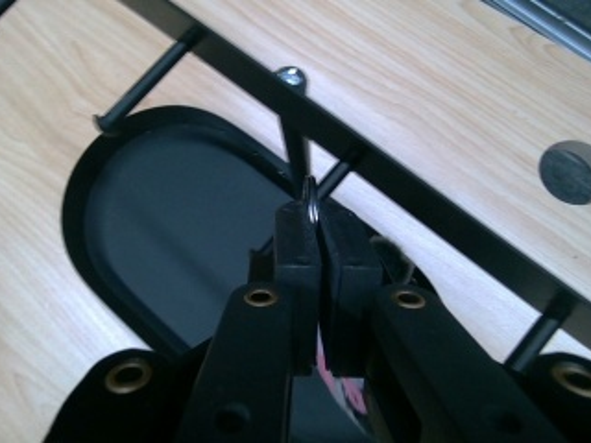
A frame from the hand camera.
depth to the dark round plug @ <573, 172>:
30 centimeters.
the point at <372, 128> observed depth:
32 centimeters.
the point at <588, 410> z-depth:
5 centimeters.
